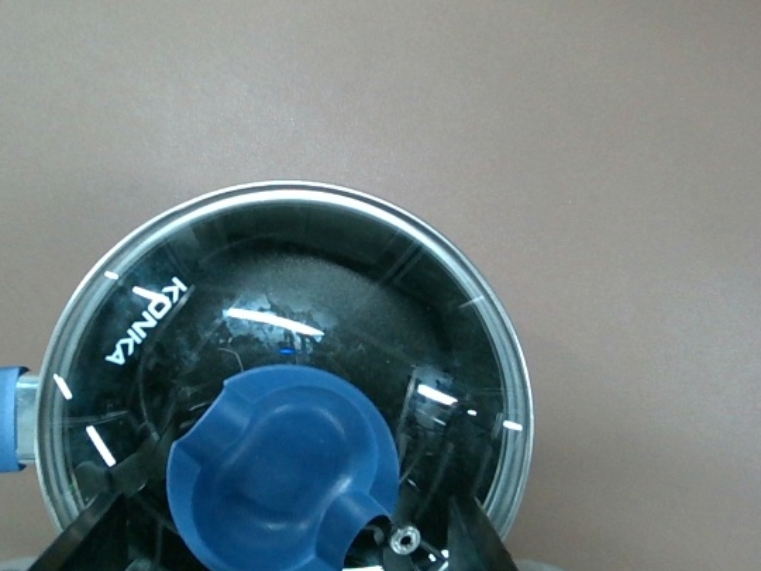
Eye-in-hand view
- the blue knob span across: 5.1 centimetres
